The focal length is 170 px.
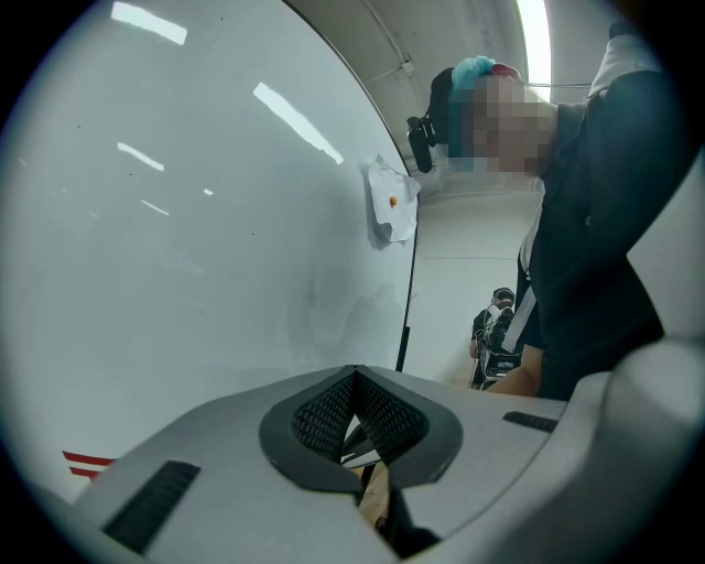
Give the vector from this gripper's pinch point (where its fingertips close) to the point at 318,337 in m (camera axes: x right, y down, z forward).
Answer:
(-0.058, 0.030, 0.133)

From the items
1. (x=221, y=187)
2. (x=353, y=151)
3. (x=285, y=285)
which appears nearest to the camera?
(x=221, y=187)

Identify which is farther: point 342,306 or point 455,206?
point 455,206

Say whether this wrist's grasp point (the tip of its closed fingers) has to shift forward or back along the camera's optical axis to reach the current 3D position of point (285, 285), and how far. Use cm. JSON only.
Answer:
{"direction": "forward", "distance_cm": 8.4}

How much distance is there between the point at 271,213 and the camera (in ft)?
0.56

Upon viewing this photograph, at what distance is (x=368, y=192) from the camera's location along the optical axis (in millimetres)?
330

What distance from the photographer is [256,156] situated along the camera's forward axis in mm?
144

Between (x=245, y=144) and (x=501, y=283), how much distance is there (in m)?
2.24

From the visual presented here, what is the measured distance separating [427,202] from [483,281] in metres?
1.37

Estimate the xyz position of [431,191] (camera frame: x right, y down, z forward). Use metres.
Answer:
(1.094, -1.272, 2.002)

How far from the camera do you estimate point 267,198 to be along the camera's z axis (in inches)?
6.46

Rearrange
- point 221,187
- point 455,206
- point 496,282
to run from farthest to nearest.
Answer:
1. point 455,206
2. point 496,282
3. point 221,187

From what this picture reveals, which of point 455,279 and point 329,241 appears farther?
point 455,279

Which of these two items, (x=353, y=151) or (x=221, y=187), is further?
(x=353, y=151)

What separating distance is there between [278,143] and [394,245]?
0.37 meters

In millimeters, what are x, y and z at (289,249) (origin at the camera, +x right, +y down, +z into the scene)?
(-77, -41, 195)

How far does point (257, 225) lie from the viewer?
159 millimetres

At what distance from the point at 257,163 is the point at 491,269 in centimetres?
222.7

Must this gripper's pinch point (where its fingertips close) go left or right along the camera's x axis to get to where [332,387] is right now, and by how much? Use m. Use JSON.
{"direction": "left", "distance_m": 0.019}

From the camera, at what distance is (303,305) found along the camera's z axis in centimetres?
21.7

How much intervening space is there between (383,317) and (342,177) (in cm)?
33.5

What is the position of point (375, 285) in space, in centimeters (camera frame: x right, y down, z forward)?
(5.2, 0.6, 37.2)

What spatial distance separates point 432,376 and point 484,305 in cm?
98.4

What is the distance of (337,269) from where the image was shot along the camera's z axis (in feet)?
0.88

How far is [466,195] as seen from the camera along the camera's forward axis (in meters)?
1.88

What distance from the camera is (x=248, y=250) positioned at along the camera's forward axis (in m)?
0.15

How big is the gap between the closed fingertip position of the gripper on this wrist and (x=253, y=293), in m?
0.13
